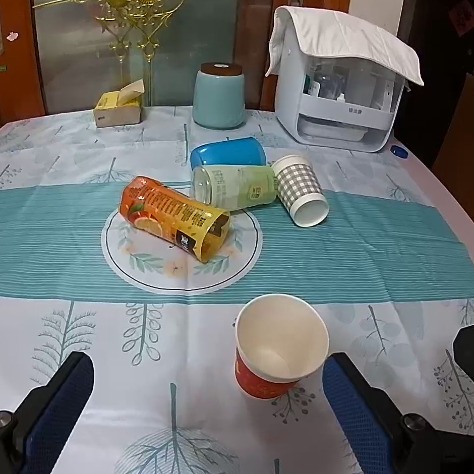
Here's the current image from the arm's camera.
Is the orange can located at (193, 225) nearer the camera than the blue container located at (244, 150), or is it the reverse? Answer: The orange can.
the orange can located at (193, 225) how wide Answer: 0.054 m.
How long is the orange can located at (193, 225)? Answer: 0.135 m.
Which one's further back, the white appliance located at (345, 70) or the red paper cup located at (280, 334)? Answer: The white appliance.
Give me the range from the camera to the teal jar located at (219, 100). Answer: 0.567 m.
